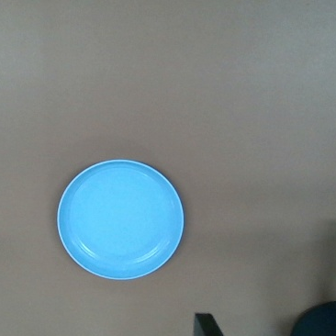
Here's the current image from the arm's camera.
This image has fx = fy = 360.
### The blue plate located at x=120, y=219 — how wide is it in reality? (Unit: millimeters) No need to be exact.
204

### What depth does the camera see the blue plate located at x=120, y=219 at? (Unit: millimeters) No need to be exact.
582

